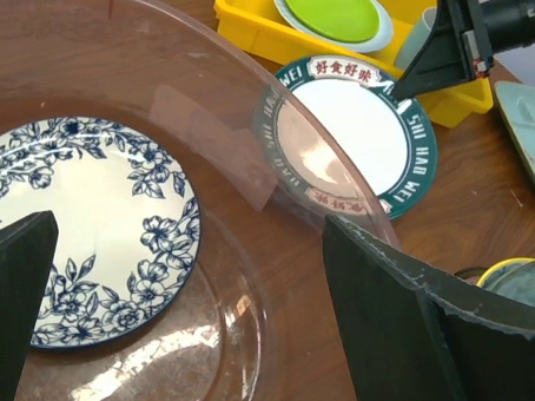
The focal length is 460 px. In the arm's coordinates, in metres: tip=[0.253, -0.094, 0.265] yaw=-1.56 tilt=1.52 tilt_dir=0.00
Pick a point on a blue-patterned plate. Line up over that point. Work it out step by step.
Blue-patterned plate: pixel (123, 201)
Going straight down, the gripper lands at: (128, 390)
Offset right in the picture: about -0.021 m
Offset up in the picture: about 0.155 m
Picture right, in the arm's axes = (cos(yaw), sin(yaw)) = (cos(-1.56), sin(-1.56)) = (0.011, -1.000)
Picture up, in the arm's axes = (-sin(yaw), cos(yaw)) = (1.000, 0.011)
Move = offset right * picture right + offset up * picture up = -0.021 * (0.011, -1.000) + 0.155 * (1.000, 0.011) = (0.155, 0.023) m
Goal = tip + move = (0.253, -0.094) + (0.155, 0.023) = (0.408, -0.071) m
Distance to move = sqrt(0.155^2 + 0.023^2) = 0.157 m
Lined up before the move (within 0.02 m)? 0.157 >= 0.02, so no
